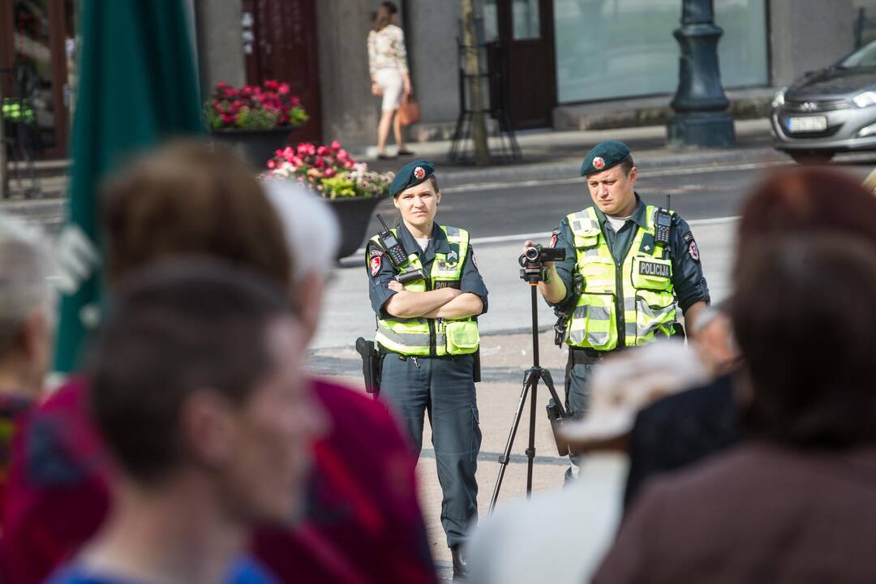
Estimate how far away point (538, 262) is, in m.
12.584
